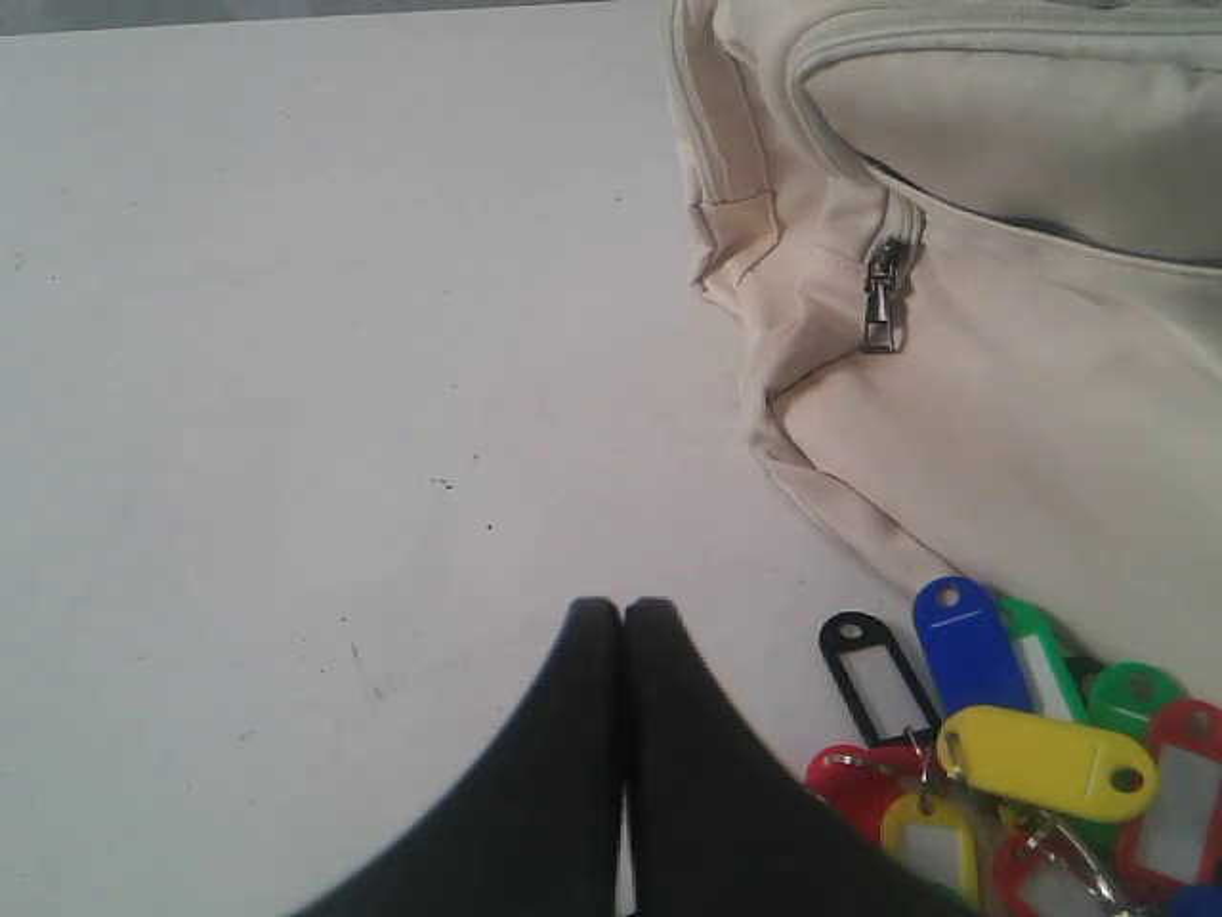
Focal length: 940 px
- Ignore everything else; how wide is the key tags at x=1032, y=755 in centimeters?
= 2.1
